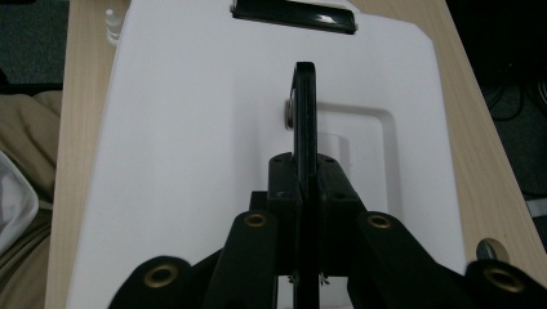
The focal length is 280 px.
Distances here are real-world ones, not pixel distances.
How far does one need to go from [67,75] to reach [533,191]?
1.84 m

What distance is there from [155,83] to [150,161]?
0.05 m

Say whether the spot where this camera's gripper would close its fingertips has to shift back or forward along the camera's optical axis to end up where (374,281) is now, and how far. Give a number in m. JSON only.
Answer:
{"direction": "back", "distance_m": 0.054}

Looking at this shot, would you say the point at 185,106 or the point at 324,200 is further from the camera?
the point at 185,106

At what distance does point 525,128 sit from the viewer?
1460 mm

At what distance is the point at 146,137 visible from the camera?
15.3 cm

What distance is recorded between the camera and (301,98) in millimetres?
95

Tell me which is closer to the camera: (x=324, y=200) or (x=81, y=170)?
(x=324, y=200)

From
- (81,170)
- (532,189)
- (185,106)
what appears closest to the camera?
(185,106)

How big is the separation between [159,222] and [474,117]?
1.617ft

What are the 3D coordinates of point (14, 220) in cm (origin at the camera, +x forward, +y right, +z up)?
(35.1, -32.5, -8.4)

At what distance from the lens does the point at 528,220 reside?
0.40 meters

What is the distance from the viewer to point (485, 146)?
1.405ft

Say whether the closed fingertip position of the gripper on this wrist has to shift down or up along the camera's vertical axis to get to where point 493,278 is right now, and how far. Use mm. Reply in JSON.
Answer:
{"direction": "down", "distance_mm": 18}

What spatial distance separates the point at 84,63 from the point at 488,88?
6.028 ft

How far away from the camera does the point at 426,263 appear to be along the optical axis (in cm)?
5.6

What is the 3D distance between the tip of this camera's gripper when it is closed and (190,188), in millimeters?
63

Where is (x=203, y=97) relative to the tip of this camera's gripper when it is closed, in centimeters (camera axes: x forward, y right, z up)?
(5.1, -5.0, 4.0)

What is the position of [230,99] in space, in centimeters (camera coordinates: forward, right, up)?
(16.6, -2.5, 3.2)

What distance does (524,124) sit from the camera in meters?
1.47

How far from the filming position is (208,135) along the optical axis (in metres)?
0.16

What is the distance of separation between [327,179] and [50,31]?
4.437 ft

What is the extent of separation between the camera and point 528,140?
4.714 ft

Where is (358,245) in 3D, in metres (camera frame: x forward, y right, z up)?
(0.069, 0.021, -0.023)

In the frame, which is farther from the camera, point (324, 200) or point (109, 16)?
point (109, 16)

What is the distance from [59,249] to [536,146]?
6.400 ft

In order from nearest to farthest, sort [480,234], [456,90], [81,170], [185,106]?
[185,106] → [81,170] → [480,234] → [456,90]
